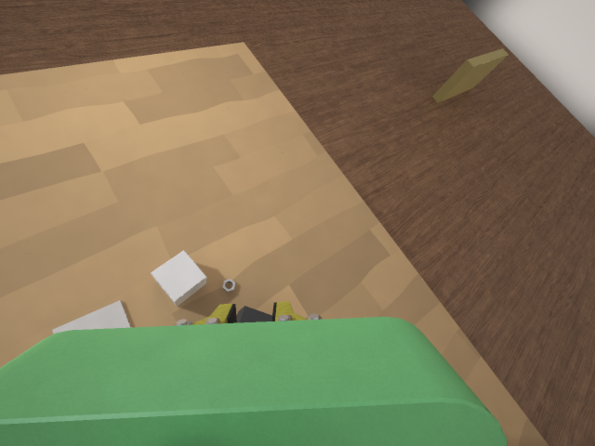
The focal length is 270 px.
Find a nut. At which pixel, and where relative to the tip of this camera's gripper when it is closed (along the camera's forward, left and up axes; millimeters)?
[229, 281], offset (224, 72, -28)

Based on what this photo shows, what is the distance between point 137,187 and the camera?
0.403 meters

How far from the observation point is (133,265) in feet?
1.184

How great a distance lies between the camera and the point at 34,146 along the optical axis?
38.0 centimetres

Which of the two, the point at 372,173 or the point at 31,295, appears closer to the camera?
the point at 31,295

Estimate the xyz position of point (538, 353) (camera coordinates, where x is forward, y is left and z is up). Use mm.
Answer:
(1523, -1360, -737)

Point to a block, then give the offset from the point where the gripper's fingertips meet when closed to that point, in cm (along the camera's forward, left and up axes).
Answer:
(179, 278), offset (17.0, 11.9, -1.3)

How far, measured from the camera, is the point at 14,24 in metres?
1.290

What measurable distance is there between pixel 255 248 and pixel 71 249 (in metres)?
0.237

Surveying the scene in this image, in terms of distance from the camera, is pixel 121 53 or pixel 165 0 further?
pixel 165 0

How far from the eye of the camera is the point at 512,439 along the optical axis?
437mm

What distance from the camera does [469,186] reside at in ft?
6.313

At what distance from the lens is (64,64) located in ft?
4.237

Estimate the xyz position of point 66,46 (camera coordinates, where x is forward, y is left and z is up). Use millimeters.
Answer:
(1332, 1139, 869)

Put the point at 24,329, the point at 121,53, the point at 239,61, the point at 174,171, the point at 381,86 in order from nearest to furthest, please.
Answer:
the point at 24,329 → the point at 174,171 → the point at 239,61 → the point at 121,53 → the point at 381,86

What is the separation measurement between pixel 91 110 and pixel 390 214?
145.2cm

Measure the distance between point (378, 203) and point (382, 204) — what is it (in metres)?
0.026

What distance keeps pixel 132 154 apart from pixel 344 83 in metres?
1.856

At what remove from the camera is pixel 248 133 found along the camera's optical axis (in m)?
0.510
